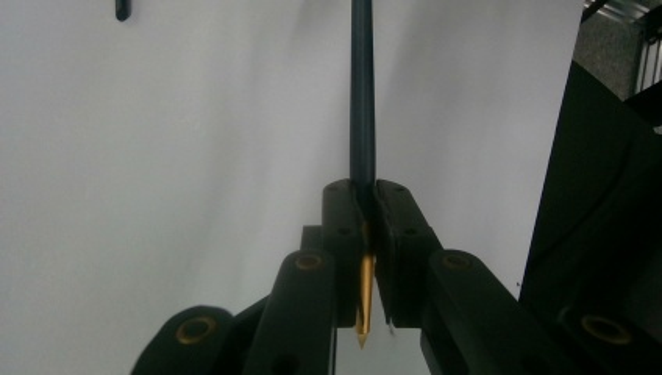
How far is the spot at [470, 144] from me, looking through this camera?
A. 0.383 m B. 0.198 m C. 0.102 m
B
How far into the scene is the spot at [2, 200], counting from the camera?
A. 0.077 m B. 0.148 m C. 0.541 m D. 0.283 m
B
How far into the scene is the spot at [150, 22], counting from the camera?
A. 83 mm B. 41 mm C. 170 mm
C
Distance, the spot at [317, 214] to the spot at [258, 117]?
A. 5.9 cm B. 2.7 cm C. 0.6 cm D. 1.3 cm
A
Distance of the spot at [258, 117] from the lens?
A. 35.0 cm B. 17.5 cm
B
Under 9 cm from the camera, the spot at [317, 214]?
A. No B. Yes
A
